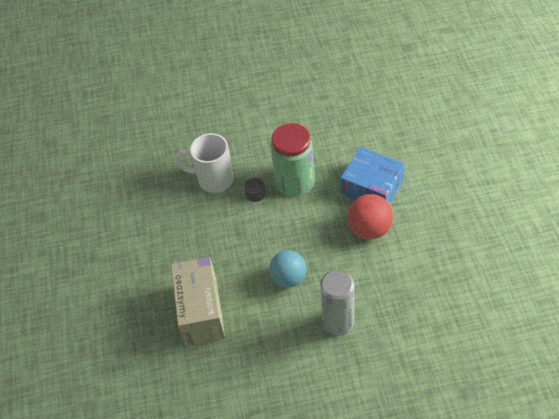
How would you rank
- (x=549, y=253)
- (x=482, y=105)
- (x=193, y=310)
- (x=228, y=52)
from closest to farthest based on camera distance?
(x=193, y=310) < (x=549, y=253) < (x=482, y=105) < (x=228, y=52)

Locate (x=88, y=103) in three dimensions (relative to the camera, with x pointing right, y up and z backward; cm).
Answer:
(-40.3, 22.3, -168.8)

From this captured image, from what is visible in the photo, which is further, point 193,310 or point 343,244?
point 343,244

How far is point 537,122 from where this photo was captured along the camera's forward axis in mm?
1568

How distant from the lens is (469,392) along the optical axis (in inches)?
49.70

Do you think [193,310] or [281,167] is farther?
[281,167]

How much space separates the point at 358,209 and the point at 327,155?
0.200m

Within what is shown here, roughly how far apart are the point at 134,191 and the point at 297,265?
0.385m

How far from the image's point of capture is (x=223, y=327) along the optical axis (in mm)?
1345

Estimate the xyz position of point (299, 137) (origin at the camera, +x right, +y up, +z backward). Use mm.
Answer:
(35, 127, -1415)

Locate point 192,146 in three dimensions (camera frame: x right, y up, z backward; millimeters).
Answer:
(-161, 115, -1476)

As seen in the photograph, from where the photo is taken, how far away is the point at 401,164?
4.819 feet

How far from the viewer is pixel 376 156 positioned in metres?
1.483

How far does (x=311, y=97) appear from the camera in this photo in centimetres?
165.1

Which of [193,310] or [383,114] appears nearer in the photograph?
[193,310]

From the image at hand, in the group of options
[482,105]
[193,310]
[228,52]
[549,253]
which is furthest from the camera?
[228,52]

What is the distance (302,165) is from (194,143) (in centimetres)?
21.0

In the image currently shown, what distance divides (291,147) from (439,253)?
32.0cm

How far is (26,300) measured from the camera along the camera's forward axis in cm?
142.0

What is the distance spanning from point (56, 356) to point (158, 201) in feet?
1.140

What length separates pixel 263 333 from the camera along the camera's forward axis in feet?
4.423

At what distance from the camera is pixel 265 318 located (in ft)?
4.477

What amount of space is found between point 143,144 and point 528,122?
30.11 inches
